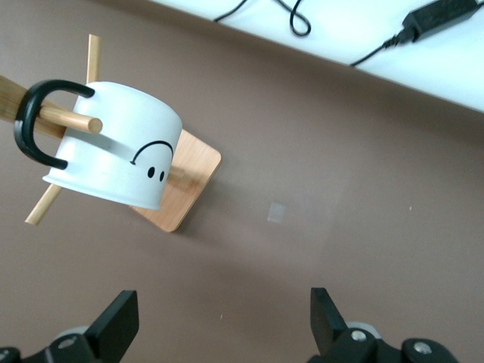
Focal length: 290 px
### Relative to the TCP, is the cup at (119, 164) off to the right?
No.

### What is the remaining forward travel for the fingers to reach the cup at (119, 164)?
5.8cm.

